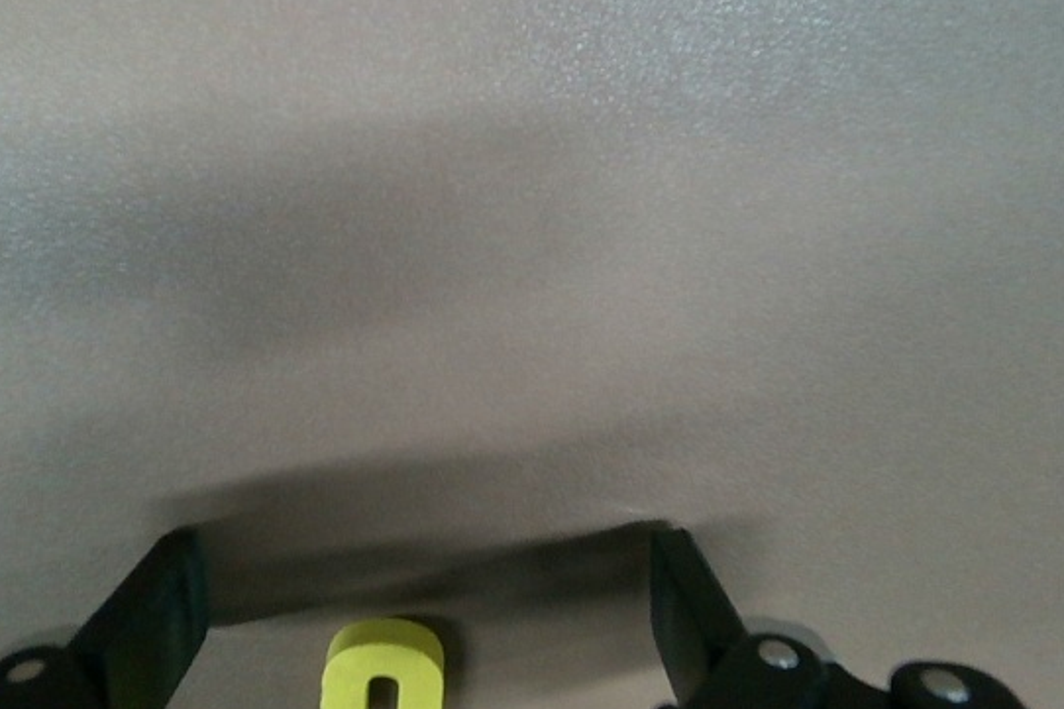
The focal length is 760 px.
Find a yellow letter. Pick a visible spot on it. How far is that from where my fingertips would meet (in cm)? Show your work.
Where the fingertips would meet: pixel (429, 543), depth ≈ 16.4 cm
Yellow letter: pixel (381, 680), depth ≈ 15.1 cm
Ahead = object depth - fingertip depth = 15.1 - 16.4 = -1.3 cm
Right of the fingertips ≈ -0.9 cm
Down from the fingertips ≈ 2.3 cm
Total distance = √(ahead² + right² + down²) = √((-1.3)² + (-0.9)² + 2.3²) = 2.8 cm
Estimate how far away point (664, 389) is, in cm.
14.1
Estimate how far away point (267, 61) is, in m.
0.129
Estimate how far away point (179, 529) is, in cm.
14.4
